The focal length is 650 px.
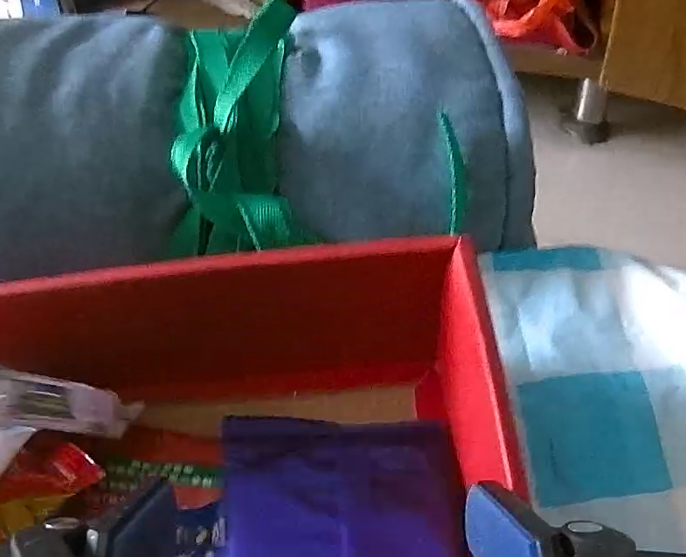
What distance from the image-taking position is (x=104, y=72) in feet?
1.01

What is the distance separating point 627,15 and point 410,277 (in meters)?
0.54

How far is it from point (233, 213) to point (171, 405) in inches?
3.28

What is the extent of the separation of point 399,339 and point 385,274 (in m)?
0.03

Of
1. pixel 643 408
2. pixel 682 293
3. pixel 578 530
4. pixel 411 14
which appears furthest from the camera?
pixel 411 14

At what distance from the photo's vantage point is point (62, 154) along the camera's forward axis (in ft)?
0.89

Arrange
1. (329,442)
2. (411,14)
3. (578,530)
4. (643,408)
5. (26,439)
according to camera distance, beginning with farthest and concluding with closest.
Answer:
(411,14), (643,408), (329,442), (26,439), (578,530)

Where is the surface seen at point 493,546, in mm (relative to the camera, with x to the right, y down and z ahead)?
(29, 49, 112)

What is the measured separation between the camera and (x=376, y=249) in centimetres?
21.3

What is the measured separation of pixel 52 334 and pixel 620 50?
0.63 meters

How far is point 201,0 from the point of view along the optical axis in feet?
2.87

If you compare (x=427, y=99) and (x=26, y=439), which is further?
(x=427, y=99)

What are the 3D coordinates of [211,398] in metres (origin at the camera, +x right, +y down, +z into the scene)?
(-0.052, 0.048, 0.253)

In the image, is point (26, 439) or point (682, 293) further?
point (682, 293)

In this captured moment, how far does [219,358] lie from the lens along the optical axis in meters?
0.24

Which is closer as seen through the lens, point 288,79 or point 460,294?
point 460,294

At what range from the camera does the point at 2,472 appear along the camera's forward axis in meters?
0.18

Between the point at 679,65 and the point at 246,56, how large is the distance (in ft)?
1.76

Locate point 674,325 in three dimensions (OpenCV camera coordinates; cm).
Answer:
(14.4, 1.7, 25.7)

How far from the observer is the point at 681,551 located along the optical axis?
19.9 cm

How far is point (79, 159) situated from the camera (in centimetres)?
27.4

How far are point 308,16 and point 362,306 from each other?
22.5 cm

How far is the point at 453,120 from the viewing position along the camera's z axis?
288mm
